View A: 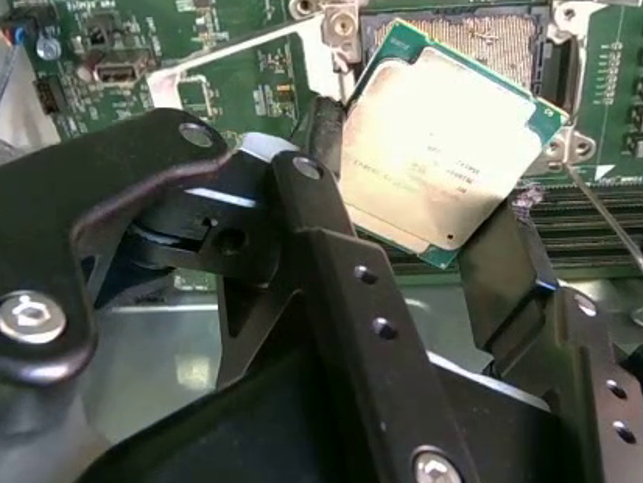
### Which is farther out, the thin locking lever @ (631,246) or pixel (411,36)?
thin locking lever @ (631,246)

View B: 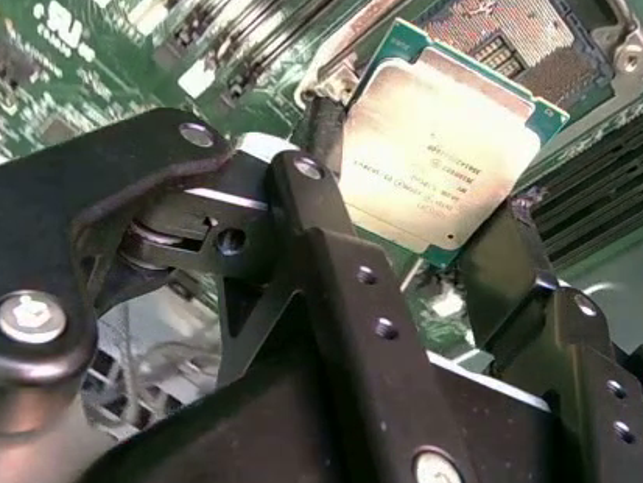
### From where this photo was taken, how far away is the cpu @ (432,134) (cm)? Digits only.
13.6

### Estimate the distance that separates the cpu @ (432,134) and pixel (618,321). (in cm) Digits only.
11.6

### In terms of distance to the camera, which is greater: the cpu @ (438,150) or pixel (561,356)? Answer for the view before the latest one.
cpu @ (438,150)

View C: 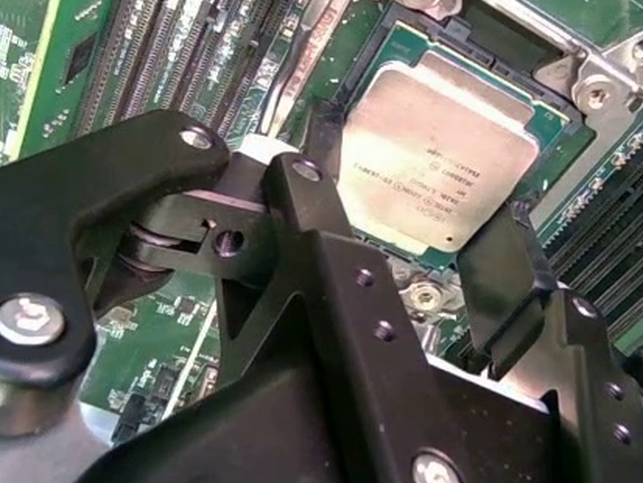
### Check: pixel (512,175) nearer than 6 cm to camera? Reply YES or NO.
NO

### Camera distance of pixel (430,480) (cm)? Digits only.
6.2

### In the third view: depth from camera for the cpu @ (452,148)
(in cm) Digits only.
13.9

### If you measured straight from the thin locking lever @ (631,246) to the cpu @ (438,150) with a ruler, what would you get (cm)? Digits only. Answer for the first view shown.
11.5

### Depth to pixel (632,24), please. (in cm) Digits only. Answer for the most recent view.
12.5

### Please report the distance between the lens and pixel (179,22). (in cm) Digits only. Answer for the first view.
20.0

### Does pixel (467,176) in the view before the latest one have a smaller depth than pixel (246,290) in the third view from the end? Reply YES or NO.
NO

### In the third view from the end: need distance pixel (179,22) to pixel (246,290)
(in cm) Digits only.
12.3

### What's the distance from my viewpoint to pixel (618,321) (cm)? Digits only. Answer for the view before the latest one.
20.5

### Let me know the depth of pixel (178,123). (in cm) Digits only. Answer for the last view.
10.7

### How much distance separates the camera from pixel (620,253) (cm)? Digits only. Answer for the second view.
21.9

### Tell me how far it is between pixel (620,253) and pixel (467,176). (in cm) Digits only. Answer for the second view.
11.0

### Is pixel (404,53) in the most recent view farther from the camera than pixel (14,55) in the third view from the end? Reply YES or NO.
NO

